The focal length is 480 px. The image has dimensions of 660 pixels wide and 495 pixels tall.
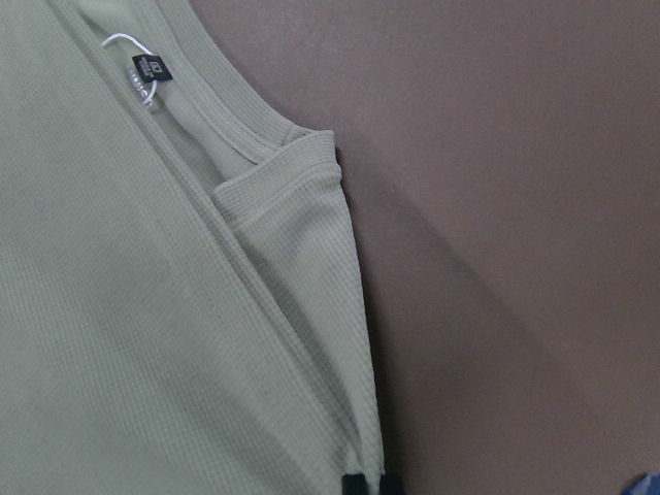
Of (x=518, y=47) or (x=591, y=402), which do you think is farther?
(x=518, y=47)

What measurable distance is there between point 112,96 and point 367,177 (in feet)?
0.43

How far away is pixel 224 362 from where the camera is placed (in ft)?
0.65

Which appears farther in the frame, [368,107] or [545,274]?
[368,107]

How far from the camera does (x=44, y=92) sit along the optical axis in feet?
0.79

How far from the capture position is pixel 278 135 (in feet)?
0.72

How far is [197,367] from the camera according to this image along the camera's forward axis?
202 mm

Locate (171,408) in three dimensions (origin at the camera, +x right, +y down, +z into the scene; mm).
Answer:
(-66, 67, 196)

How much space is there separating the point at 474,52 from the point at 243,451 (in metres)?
0.20

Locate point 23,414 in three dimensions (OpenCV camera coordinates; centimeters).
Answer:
(-14.0, 7.7, 21.6)

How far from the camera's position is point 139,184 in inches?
8.71

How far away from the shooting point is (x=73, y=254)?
0.737ft

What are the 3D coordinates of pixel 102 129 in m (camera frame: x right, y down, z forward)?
(-0.109, -0.056, 0.228)

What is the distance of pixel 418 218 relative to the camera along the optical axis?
207mm

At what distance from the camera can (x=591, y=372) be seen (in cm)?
18.9

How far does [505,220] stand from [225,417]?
14.1 cm

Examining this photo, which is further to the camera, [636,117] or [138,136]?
[138,136]

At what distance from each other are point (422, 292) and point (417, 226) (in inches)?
1.12

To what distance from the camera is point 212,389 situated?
0.648ft

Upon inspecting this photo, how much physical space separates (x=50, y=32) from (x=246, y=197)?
0.14 meters

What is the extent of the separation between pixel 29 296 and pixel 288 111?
14.9cm
